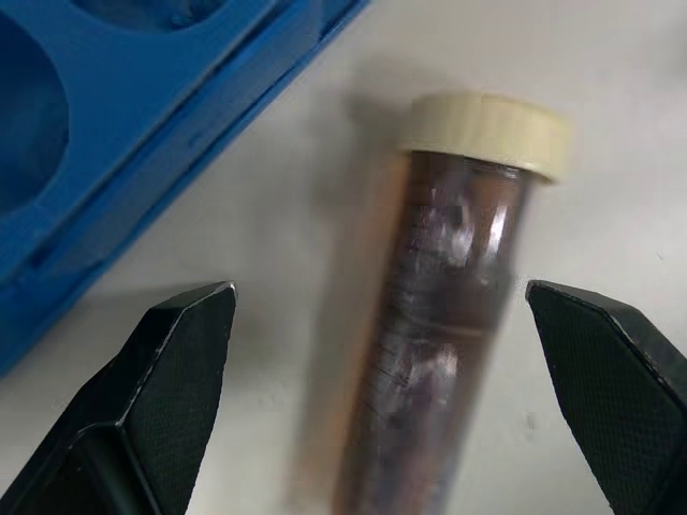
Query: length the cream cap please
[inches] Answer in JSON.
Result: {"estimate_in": 1.4}
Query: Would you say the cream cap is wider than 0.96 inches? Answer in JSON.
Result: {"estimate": false}
